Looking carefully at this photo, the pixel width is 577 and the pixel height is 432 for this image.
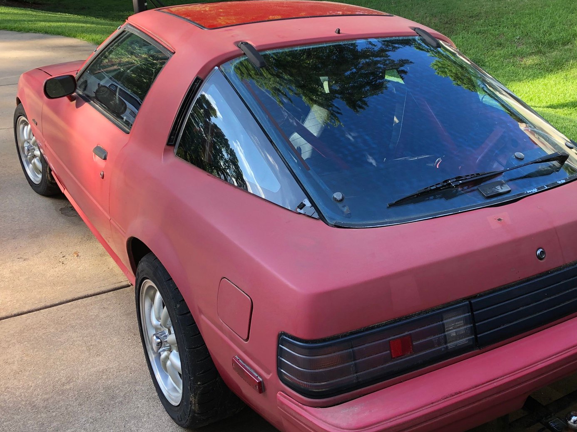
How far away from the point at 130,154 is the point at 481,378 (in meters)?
1.83

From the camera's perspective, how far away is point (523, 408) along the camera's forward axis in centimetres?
236

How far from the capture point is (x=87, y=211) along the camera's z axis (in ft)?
12.3

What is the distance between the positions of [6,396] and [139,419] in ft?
2.08

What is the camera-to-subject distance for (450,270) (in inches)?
81.6

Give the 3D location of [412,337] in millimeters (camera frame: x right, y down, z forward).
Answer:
(384, 375, 2035)

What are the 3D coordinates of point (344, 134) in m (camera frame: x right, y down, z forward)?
(0.22, -0.32, 2.56)

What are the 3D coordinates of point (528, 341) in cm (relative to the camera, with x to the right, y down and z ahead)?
(81, 42, 220)

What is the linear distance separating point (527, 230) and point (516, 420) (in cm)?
72

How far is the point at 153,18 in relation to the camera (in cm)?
347

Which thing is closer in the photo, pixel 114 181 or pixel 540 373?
pixel 540 373

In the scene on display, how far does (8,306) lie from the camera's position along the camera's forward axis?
3692 mm

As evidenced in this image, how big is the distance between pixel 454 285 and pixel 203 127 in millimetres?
1229

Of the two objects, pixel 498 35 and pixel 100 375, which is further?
pixel 498 35

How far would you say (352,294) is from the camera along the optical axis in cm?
196

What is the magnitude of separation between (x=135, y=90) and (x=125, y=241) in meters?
0.77

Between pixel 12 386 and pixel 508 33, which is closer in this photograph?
pixel 12 386

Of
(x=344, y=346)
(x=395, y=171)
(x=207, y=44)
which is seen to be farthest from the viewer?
(x=207, y=44)

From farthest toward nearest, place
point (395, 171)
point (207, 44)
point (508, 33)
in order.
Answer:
point (508, 33)
point (207, 44)
point (395, 171)

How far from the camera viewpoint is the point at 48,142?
4271 millimetres

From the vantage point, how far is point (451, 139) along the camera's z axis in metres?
2.66

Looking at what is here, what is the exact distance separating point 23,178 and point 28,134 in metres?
0.52

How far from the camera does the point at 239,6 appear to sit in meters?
3.56
